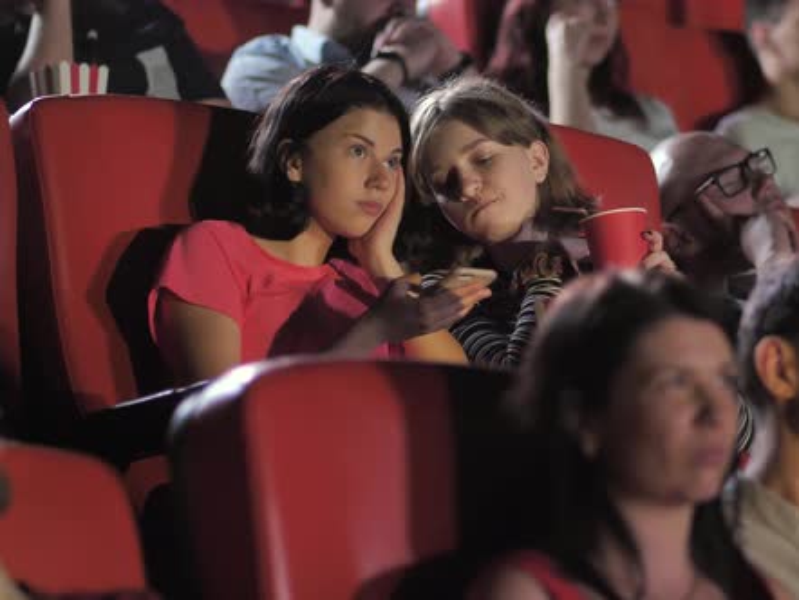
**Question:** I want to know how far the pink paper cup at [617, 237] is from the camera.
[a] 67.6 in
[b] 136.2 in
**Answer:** b

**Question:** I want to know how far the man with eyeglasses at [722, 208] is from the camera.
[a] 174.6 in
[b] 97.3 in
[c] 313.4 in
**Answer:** a

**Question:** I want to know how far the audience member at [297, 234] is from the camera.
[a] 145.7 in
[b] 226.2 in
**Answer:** a

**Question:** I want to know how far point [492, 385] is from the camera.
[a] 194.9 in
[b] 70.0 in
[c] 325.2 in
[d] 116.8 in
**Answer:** d

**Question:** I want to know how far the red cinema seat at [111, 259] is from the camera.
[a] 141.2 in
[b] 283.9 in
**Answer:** a

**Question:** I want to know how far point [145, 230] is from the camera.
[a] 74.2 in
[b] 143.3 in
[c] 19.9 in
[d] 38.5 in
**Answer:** b

